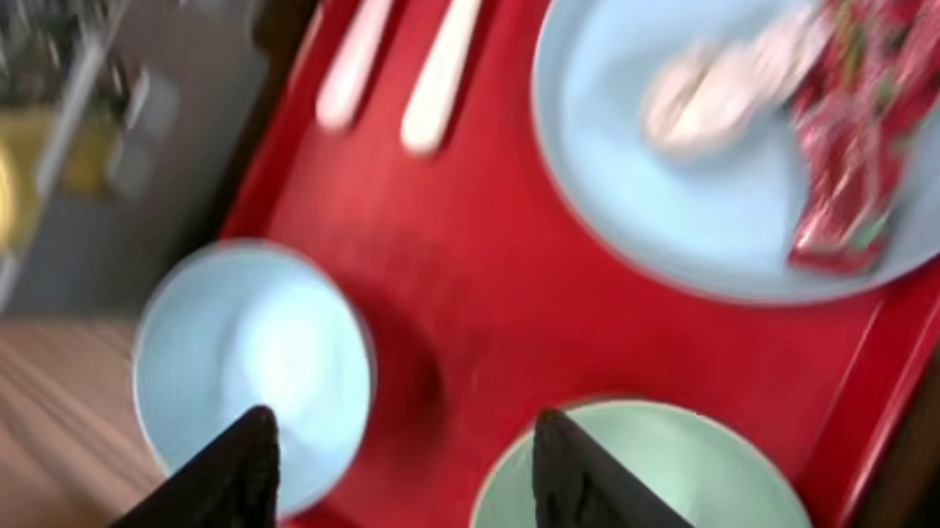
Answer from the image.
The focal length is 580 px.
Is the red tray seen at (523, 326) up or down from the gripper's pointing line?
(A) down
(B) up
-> (A) down
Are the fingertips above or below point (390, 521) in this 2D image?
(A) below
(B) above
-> (B) above
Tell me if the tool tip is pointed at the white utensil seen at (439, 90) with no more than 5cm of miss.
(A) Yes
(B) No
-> (A) Yes
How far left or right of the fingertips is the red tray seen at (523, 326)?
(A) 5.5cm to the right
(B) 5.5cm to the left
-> (A) 5.5cm to the right
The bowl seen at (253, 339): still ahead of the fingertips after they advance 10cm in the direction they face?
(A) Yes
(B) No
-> (A) Yes
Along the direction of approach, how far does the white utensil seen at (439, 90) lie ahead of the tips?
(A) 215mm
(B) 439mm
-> (A) 215mm
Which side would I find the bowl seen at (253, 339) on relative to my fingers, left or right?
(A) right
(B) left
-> (B) left
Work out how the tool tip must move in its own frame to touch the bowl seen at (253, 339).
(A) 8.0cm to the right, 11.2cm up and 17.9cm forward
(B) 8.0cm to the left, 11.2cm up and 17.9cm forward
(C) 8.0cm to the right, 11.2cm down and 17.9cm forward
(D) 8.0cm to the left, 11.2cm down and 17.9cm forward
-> (D) 8.0cm to the left, 11.2cm down and 17.9cm forward
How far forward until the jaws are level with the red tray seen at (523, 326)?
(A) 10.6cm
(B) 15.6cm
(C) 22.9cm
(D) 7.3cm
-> (B) 15.6cm
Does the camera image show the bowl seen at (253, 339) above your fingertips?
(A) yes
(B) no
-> (A) yes
